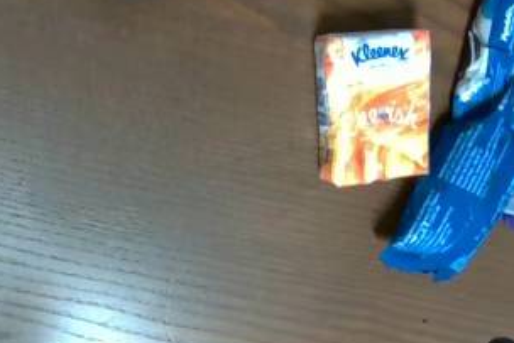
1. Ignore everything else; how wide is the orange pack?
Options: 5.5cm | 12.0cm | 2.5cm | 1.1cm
5.5cm
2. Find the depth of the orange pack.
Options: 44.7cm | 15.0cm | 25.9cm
25.9cm
